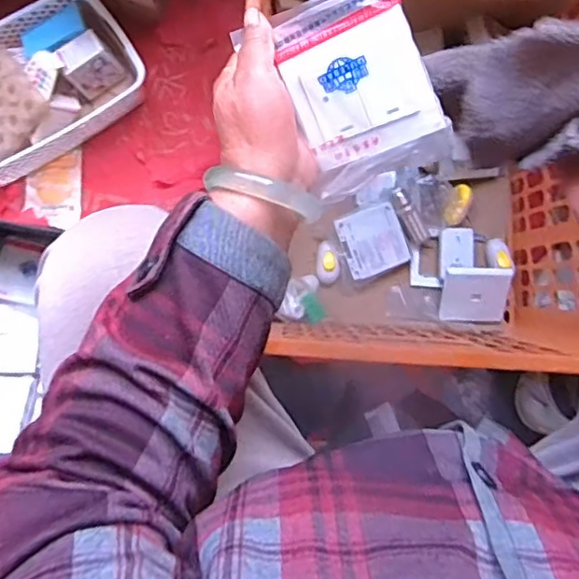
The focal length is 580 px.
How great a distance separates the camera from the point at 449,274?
2.616ft

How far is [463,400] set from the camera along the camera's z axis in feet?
2.87

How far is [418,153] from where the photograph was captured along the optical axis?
359mm

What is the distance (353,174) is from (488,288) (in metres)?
0.48

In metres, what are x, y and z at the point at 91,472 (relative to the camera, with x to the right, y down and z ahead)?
(-0.100, 0.086, 0.325)

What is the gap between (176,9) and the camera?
2.773 feet

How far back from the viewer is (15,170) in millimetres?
863

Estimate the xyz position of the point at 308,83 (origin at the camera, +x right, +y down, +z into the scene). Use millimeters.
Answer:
(12, -134, 354)

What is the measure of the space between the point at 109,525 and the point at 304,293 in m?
0.51

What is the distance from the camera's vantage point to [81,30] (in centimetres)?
78.2

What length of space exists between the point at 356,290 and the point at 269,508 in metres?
0.55

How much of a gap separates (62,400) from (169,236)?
106mm

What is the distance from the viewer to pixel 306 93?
35.7 centimetres

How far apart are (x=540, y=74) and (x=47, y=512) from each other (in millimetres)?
358

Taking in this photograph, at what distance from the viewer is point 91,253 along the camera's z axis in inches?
15.20

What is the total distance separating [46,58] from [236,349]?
24.83 inches

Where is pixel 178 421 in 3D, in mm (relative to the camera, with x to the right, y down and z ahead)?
(-59, 64, 336)

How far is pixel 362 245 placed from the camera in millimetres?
812
